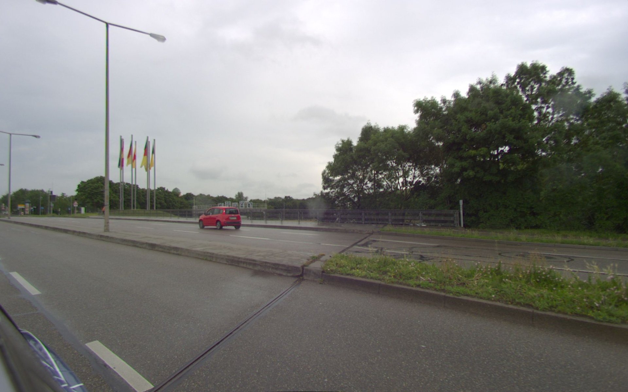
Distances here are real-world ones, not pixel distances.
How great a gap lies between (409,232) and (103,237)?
14.7 m

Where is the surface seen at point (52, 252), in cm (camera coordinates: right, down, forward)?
(-870, 189, 1105)

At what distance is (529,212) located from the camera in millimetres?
20761

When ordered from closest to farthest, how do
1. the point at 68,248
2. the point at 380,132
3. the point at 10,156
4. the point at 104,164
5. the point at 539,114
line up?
the point at 68,248 < the point at 104,164 < the point at 539,114 < the point at 380,132 < the point at 10,156

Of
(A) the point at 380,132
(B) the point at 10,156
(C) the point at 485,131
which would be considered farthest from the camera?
(B) the point at 10,156

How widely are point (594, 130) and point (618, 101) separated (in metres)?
2.84

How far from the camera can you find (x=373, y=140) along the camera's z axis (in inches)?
901

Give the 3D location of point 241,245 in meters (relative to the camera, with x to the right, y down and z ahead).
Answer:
(-2.48, 1.79, 11.93)

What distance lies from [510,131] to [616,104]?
596cm

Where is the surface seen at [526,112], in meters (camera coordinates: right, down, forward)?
(11.68, -4.31, 17.53)

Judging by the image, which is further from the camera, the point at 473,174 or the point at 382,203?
the point at 382,203

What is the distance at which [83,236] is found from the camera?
1591cm

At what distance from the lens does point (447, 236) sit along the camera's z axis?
16.3m

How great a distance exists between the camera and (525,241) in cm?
1448

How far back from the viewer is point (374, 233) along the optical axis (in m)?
18.9

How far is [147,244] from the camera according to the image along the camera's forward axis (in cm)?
1084

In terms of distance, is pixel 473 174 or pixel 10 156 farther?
pixel 10 156

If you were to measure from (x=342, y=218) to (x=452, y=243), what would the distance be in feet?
46.9

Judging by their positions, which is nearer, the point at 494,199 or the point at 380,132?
the point at 494,199

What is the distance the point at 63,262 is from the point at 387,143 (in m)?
17.5

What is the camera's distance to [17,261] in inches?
368

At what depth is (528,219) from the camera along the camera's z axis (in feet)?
61.4

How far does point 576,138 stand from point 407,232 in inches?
422
